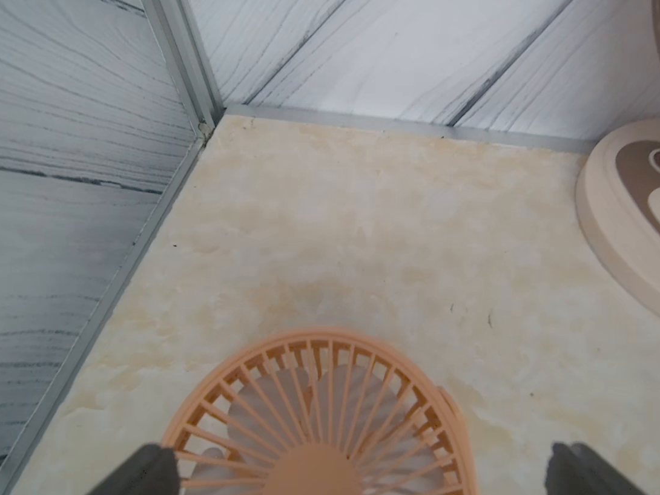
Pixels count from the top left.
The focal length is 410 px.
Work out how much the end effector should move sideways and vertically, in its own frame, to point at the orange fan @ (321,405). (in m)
Shift 0.008 m left and 0.058 m down.
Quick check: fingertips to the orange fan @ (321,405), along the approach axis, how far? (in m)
Still 0.055 m.
